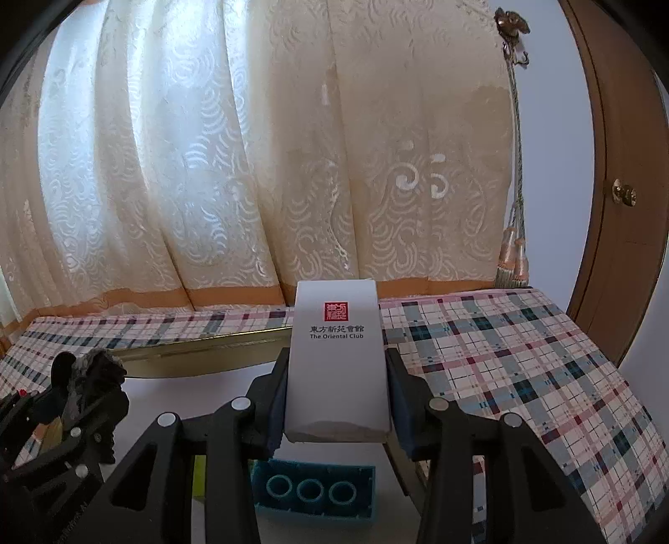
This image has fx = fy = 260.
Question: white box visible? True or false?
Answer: true

